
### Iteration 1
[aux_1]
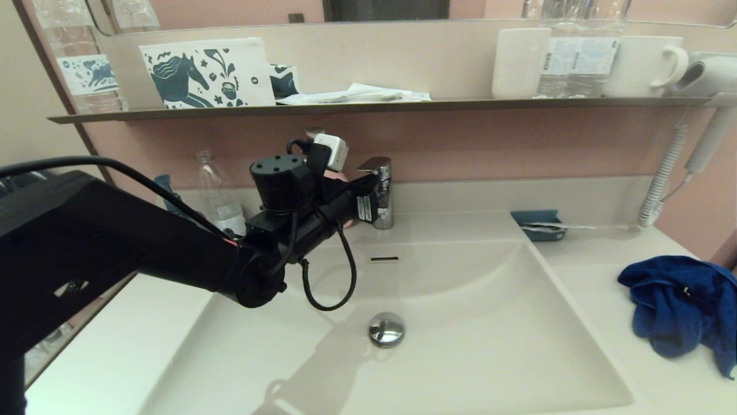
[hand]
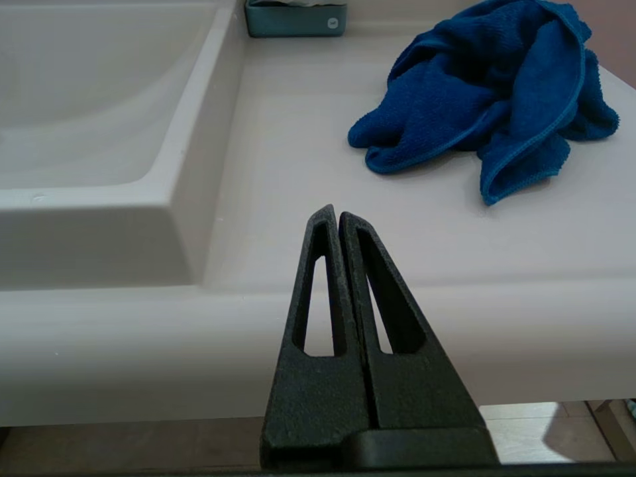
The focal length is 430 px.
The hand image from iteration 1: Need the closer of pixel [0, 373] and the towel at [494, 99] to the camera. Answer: pixel [0, 373]
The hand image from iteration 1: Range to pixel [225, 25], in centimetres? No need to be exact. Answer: 39 cm

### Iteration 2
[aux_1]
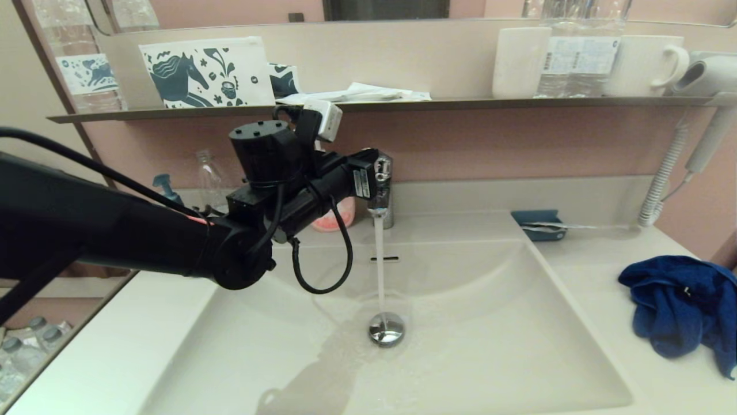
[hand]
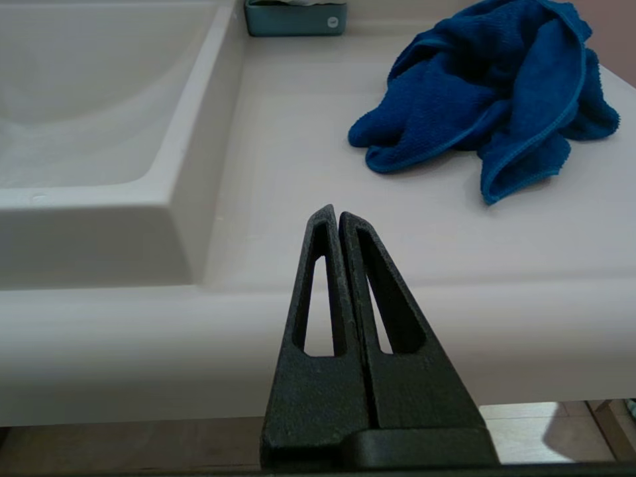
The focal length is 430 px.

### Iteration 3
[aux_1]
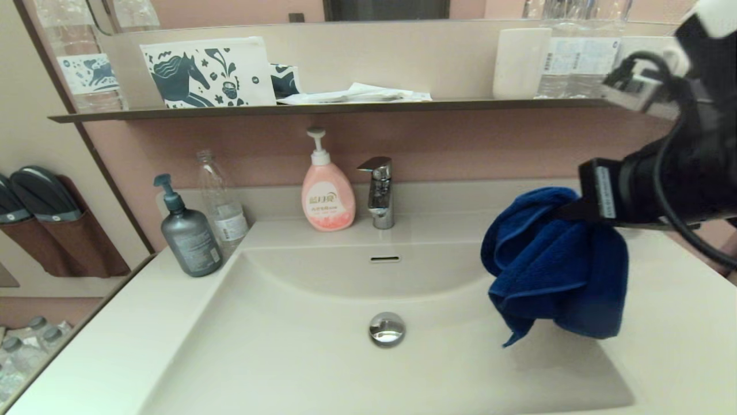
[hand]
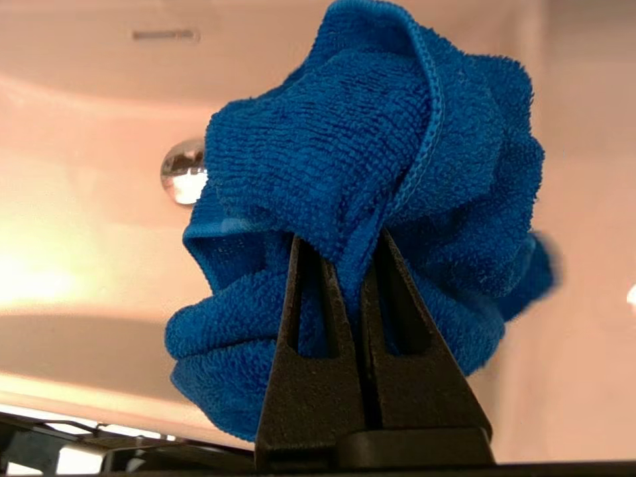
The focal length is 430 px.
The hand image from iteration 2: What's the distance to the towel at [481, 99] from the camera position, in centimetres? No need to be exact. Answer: 32 cm
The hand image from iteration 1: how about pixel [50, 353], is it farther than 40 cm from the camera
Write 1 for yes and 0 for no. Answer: 0
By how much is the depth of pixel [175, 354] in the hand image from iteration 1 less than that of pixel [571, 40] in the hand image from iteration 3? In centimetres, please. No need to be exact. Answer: 13 cm
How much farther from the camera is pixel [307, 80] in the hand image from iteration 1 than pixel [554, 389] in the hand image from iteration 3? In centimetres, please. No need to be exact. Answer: 10 cm
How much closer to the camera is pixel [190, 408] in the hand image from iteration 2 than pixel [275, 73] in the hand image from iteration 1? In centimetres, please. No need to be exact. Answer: 21 cm
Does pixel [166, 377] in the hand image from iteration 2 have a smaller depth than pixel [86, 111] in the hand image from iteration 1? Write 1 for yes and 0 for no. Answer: 1
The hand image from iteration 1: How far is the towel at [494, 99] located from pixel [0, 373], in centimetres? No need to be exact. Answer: 35 cm
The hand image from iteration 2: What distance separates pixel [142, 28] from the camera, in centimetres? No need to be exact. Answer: 42 cm
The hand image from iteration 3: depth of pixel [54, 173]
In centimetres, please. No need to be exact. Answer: 48 cm
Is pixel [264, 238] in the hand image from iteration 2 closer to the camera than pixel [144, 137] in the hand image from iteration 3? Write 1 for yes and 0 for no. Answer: 1
